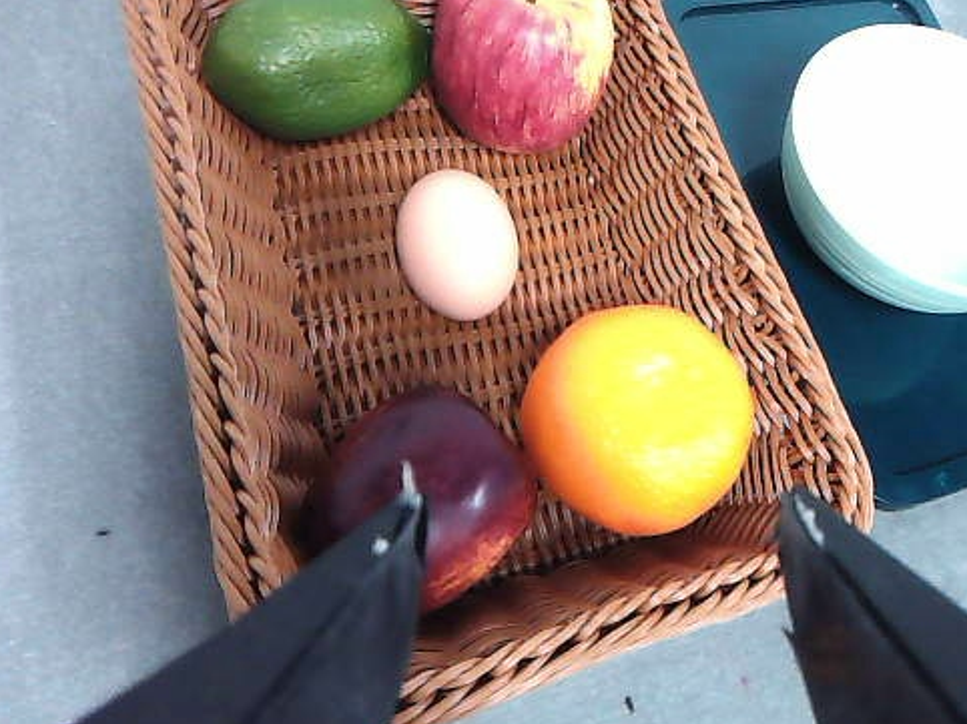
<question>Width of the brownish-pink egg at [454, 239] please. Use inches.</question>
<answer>approximately 1.7 inches</answer>
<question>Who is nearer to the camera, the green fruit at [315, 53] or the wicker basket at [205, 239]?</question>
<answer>the wicker basket</answer>
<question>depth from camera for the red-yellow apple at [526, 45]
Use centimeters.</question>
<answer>approximately 33.1 centimeters</answer>
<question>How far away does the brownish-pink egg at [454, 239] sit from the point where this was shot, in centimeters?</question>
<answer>approximately 32.0 centimeters</answer>
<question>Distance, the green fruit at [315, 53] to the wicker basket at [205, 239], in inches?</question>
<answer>approximately 3.3 inches</answer>
